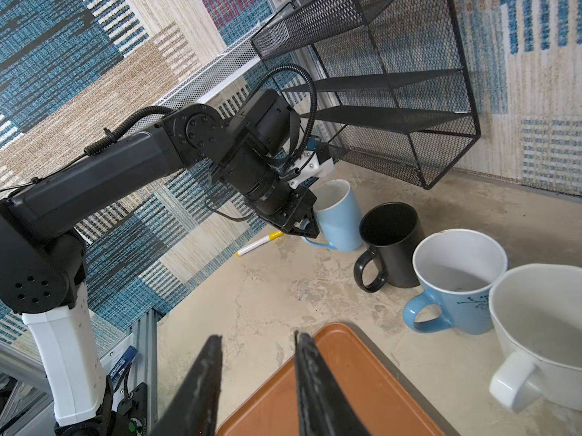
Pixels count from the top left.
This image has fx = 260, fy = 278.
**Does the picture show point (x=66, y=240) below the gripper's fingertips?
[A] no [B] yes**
A

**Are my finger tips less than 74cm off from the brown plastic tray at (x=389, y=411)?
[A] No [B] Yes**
B

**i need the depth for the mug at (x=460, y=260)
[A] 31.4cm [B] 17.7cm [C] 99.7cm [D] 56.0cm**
A

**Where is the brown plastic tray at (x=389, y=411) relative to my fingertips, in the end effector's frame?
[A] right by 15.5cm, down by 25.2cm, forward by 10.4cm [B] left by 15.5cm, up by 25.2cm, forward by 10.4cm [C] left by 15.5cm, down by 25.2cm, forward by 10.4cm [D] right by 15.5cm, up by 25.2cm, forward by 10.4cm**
A

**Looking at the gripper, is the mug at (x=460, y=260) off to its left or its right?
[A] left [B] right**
B

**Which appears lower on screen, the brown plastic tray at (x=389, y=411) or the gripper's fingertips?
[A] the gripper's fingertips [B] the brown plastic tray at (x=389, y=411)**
B

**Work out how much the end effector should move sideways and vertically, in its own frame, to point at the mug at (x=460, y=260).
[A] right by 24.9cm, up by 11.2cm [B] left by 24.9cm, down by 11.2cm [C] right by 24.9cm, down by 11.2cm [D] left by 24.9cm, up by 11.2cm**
C

